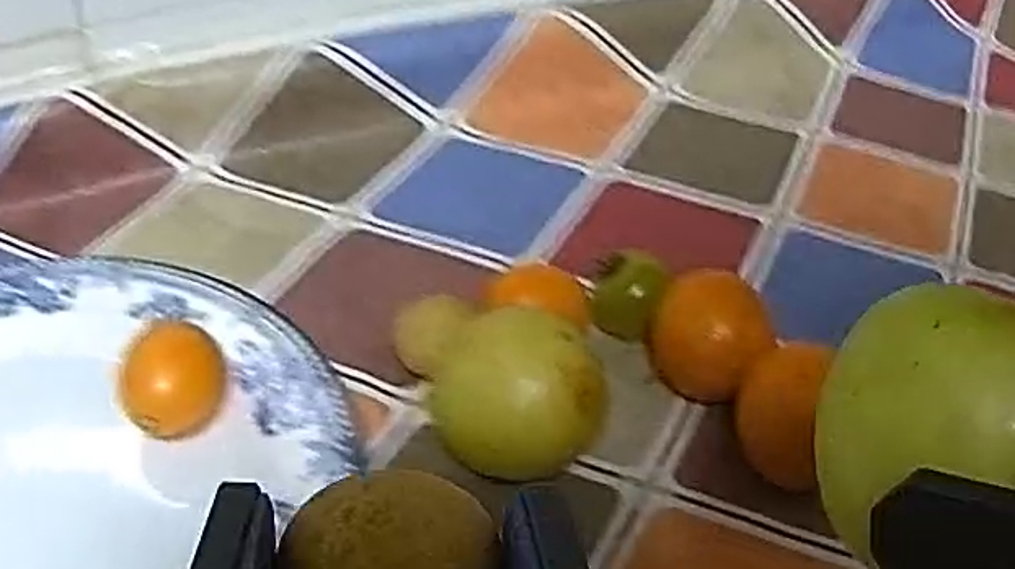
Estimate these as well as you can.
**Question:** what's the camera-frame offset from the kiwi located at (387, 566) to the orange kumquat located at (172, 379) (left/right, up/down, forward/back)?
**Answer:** Left by 64 mm, up by 0 mm and forward by 178 mm.

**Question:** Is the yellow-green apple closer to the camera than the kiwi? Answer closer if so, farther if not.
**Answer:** Farther.

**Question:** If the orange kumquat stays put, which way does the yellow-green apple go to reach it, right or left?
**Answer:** Left.

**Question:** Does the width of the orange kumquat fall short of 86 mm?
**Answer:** Yes.

